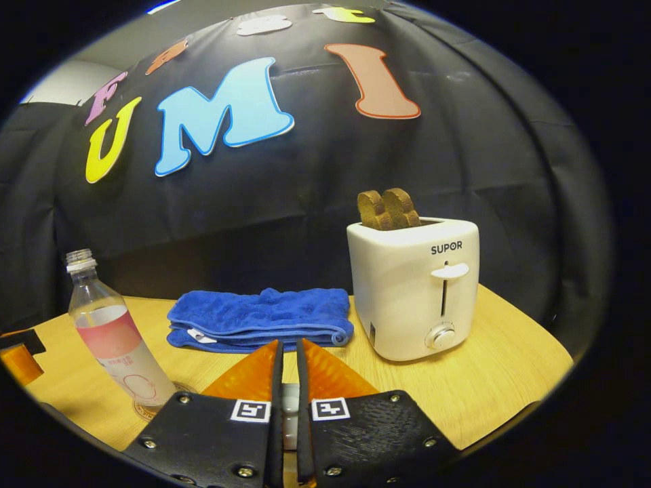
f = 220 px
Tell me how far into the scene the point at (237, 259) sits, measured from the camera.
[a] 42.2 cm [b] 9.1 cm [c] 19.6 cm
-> a
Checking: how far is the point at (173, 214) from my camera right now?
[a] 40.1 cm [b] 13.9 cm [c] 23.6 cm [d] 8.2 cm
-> a
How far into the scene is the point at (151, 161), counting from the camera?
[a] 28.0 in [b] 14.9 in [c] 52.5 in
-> b
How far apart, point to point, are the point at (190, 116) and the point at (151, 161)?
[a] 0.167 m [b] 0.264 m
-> a
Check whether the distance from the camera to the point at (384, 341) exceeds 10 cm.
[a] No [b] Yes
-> b
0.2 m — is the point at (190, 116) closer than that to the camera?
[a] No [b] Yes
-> a
